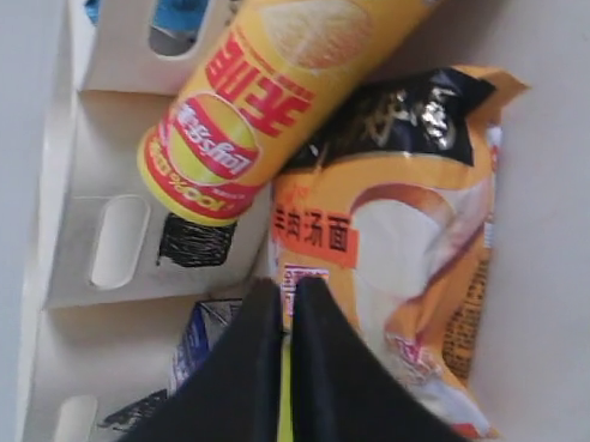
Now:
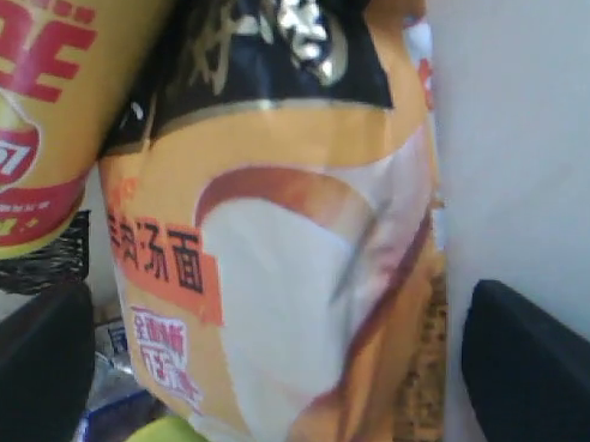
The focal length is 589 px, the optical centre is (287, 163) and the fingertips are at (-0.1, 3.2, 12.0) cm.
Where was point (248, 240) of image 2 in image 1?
[383, 217]
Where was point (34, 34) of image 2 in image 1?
[280, 101]
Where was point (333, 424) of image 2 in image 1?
[415, 315]
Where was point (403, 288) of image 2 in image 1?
[462, 258]
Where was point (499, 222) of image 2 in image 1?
[522, 233]
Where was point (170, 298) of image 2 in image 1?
[320, 256]
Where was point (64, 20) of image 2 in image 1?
[297, 97]
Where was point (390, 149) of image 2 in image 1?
[468, 186]
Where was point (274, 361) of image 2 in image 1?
[386, 282]
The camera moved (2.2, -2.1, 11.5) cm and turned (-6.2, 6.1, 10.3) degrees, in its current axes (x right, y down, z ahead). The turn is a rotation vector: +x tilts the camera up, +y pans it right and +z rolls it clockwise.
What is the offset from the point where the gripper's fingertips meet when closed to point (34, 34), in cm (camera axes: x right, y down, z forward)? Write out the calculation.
In image 1: (280, 101)
Lens distortion: small
With the camera's turn undone = (280, 101) rotated by (6.2, -6.1, -10.3) degrees = (199, 43)
Shift in x = 199 − 34 = 165 px
Pixels from centre = 199 − 287 = -88 px
Depth = (focal length × move right − pixels from centre × move ahead) / shift = (589 × 2.2 − (-88) × 11.5) / 165 = (1295.8 − (-1012)) / 165 = 2307.8 / 165 = 14.0 cm
Right of the camera = (x − centre x) × depth / focal length = (34 − 287) × 14.0 / 589 = -6.0 cm
Down from the camera = (y − centre y) × depth / focal length = (34 − 163) × 14.0 / 589 = -3.1 cm
Offset = (right, down, depth) − fingertips = (-6.0, -3.1, 14.0) − (-0.1, 3.2, 12.0) = (-5.9, -6.3, 2.0) cm
Between the fingers? no
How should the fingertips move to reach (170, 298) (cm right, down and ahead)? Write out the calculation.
In image 1: (320, 256)
Lens distortion: small
With the camera's turn undone = (320, 256) rotated by (6.2, -6.1, -10.3) degrees = (268, 190)
Shift in y = 190 − 298 = -108 px
Pixels from centre = 190 − 163 = 27 px
Depth = (focal length × move down − pixels from centre × move ahead) / shift = (589 × (-2.1) − 27 × 11.5) / (-108) = (-1236.9 − 310.5) / (-108) = -1547.4 / (-108) = 14.3 cm
Right of the camera = (x − centre x) × depth / focal length = (170 − 287) × 14.3 / 589 = -2.8 cm
Down from the camera = (y − centre y) × depth / focal length = (298 − 163) × 14.3 / 589 = 3.3 cm
Offset = (right, down, depth) − fingertips = (-2.8, 3.3, 14.3) − (-0.1, 3.2, 12.0) = (-2.7, 0.1, 2.3) cm
Between the fingers? no
